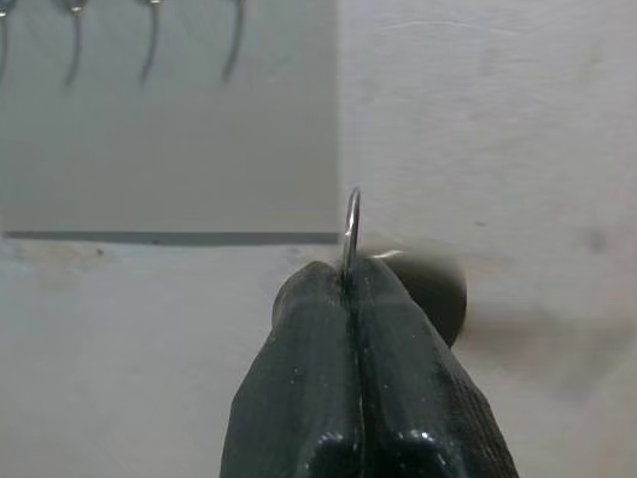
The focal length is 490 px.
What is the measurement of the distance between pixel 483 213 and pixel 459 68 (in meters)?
0.10

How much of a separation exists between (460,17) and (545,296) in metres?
0.20

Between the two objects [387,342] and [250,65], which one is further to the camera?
[250,65]

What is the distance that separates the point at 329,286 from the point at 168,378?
380mm

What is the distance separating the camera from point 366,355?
0.223 feet

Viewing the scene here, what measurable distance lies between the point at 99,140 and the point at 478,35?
0.889ft

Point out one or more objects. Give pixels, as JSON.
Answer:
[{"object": "key ring", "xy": [352, 228]}]

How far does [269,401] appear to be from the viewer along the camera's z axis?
0.06 metres

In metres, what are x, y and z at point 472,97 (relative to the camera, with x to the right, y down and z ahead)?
(0.098, -0.091, 0.321)

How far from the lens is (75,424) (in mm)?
451

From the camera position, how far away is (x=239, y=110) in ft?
1.11

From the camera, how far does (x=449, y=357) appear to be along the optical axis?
69mm

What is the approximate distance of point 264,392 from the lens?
0.06 meters

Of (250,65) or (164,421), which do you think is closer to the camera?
(250,65)

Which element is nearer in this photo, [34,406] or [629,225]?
[629,225]

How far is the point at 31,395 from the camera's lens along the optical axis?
1.469 ft

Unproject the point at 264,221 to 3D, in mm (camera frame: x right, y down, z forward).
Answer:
(-40, -13, 361)

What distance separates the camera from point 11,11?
33.8 cm
